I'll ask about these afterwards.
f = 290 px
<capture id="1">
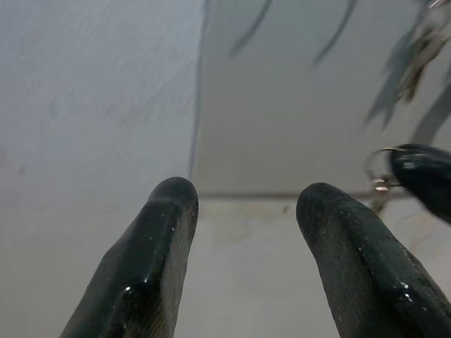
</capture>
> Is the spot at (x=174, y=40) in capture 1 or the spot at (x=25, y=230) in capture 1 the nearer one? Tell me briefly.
That would be the spot at (x=174, y=40) in capture 1.
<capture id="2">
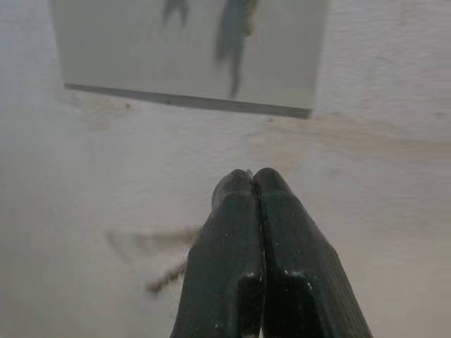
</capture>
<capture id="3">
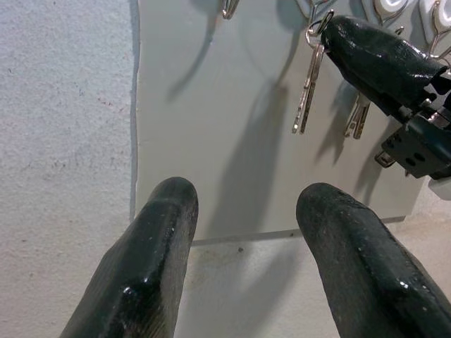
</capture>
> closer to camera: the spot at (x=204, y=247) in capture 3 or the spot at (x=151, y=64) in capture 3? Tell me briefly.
It looks like the spot at (x=151, y=64) in capture 3 is nearer.
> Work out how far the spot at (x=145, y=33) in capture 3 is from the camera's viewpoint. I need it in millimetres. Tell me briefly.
164 mm, roughly.
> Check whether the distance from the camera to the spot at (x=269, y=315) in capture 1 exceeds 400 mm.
No
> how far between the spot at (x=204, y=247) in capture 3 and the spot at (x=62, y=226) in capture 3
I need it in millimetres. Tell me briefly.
Straight line: 105 mm.
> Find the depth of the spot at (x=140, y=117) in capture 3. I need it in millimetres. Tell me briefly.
Depth: 180 mm.
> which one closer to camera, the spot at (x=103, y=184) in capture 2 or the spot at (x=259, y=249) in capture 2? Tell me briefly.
It's the spot at (x=259, y=249) in capture 2.
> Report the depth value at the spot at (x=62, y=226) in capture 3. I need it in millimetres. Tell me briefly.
It's 188 mm away.
